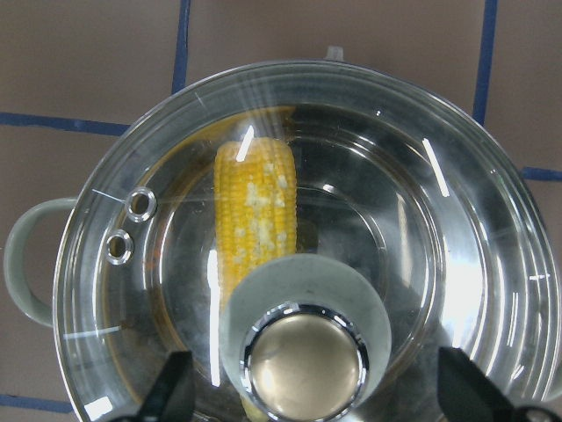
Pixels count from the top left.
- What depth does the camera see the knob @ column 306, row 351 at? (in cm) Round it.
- I'd say 14 cm.
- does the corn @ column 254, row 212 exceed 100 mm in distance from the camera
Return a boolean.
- True
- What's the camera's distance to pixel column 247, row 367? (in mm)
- Pixel column 247, row 367 sits about 147 mm away.
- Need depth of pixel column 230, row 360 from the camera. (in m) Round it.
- Its depth is about 0.16 m.
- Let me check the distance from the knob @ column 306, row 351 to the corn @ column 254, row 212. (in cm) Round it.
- 10 cm
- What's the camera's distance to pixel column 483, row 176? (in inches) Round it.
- Maybe 8 in.
